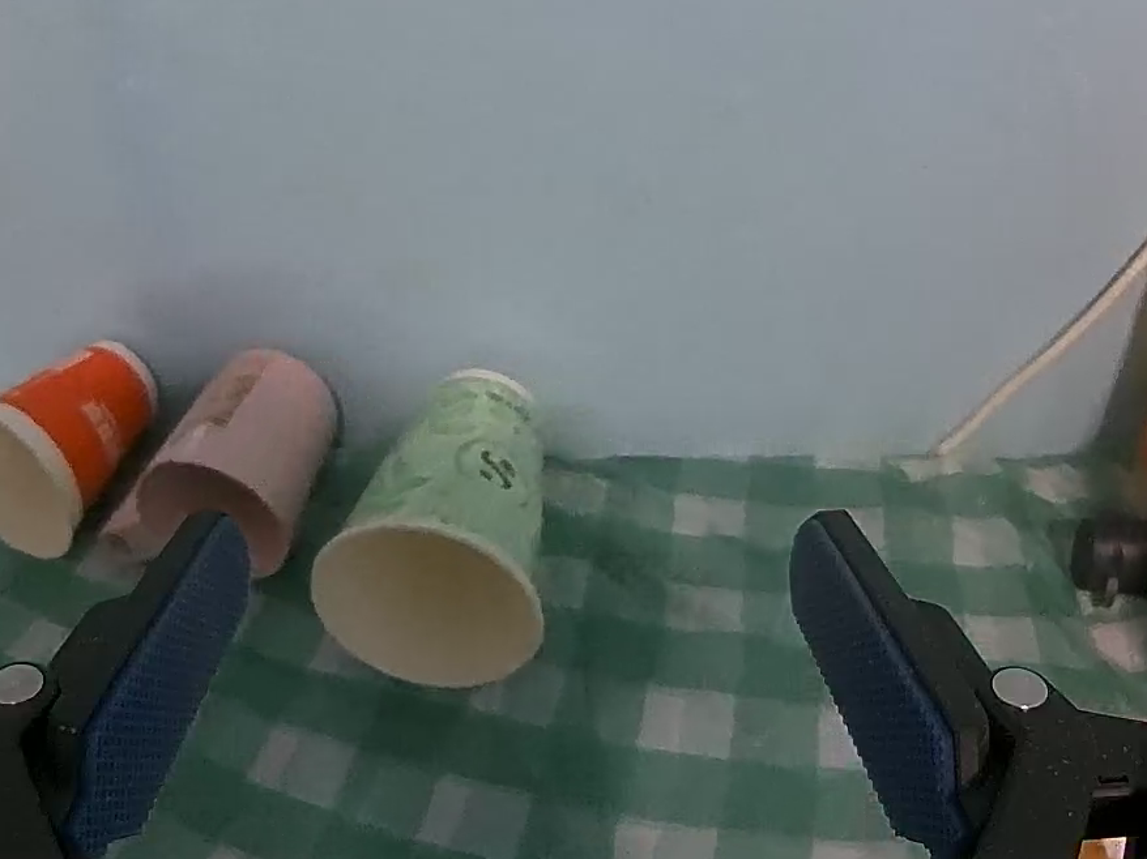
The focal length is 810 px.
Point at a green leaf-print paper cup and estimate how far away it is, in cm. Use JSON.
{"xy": [426, 593], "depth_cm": 30.0}
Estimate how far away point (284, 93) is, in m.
0.341
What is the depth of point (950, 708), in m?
0.069
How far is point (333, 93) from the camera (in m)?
0.339
